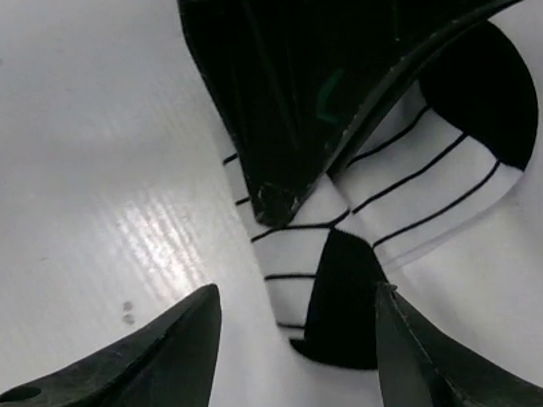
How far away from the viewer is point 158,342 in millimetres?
101

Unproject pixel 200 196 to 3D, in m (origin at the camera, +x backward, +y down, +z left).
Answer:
(-0.216, -0.002, 0.028)

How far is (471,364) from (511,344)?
0.13m

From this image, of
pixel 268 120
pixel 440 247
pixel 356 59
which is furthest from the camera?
pixel 440 247

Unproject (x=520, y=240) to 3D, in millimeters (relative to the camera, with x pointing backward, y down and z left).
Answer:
(-200, 15, -99)

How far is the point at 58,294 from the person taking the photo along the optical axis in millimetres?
218

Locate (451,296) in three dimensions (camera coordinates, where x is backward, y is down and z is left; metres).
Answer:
(-0.200, 0.037, -0.071)

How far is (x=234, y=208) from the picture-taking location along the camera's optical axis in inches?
8.41

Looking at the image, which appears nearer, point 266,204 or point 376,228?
point 266,204

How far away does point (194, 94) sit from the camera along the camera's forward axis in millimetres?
221

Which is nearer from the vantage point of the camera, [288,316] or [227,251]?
[288,316]

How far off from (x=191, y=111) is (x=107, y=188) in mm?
47

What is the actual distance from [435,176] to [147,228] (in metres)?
0.12

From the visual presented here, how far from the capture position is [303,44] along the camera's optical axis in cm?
14.6

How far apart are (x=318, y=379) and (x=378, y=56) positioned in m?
0.13

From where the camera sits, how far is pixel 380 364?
128 mm

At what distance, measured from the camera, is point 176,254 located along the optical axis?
0.21 m

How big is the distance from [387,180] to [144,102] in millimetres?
105

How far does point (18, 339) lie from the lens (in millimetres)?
217

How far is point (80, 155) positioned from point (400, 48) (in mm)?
146

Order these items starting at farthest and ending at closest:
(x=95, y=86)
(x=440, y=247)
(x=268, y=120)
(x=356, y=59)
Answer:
(x=95, y=86), (x=440, y=247), (x=268, y=120), (x=356, y=59)

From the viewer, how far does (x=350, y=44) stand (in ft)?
0.45

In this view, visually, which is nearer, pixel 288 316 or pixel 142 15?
pixel 288 316
